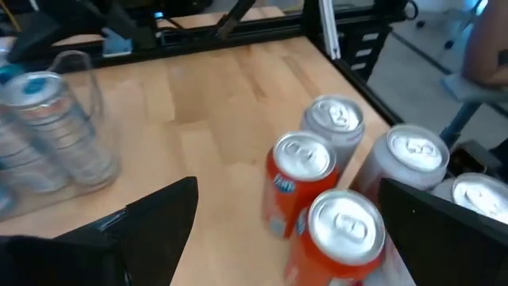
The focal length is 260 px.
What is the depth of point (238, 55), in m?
0.542
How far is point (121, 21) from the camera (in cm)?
23.8
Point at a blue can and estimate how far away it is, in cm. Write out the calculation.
Location: (40, 98)
Edges: (45, 144), (83, 109)
Size in the image = sqrt((83 - 45)^2 + (144 - 109)^2) = 52 px
Physical size: about 5.1 cm
Depth = focal length * physical size / size in the image = 260 * 5.1 / 52 = 25.5 cm
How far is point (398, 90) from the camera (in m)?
1.791
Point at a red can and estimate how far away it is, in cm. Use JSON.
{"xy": [302, 171], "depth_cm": 21.2}
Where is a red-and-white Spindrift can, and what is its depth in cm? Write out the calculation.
Location: (332, 118)
Edges: (314, 100), (356, 147)
Size in the image = sqrt((356 - 314)^2 + (147 - 100)^2) = 63 px
Physical size: about 6.3 cm
Depth = focal length * physical size / size in the image = 260 * 6.3 / 63 = 26.0 cm
